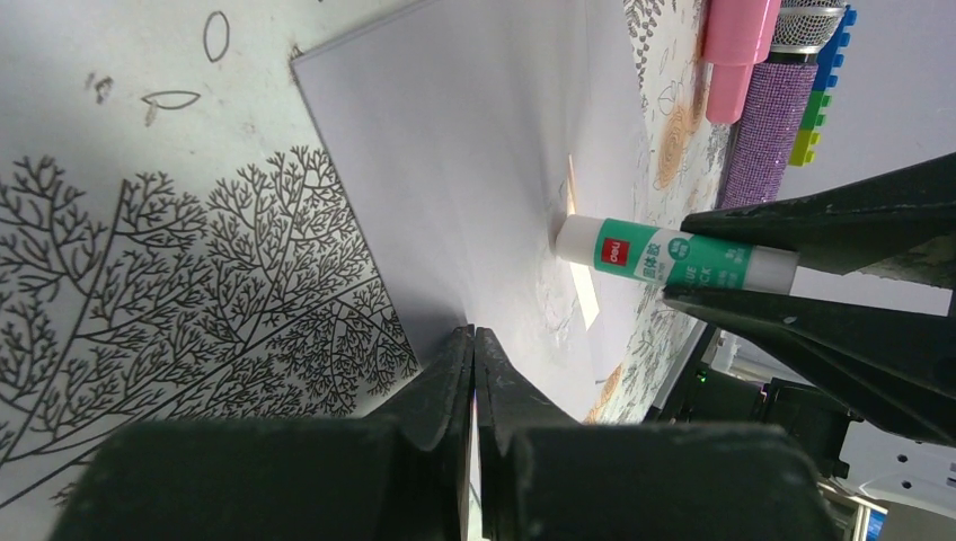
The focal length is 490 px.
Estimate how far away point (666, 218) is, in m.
0.298
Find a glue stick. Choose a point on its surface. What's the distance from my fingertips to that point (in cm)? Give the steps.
Where the fingertips would meet: at (473, 336), depth: about 14.9 cm
Glue stick: at (652, 254), depth: about 15.7 cm
Ahead = object depth - fingertip depth = 15.7 - 14.9 = 0.8 cm
Right of the fingertips: about 5.8 cm
Down from the fingertips: about -2.6 cm
Total distance = sqrt(ahead^2 + right^2 + down^2) = sqrt(0.8^2 + 5.8^2 + (-2.6)^2) = 6.4 cm
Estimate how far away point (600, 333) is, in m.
0.257
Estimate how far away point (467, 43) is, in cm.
12.0
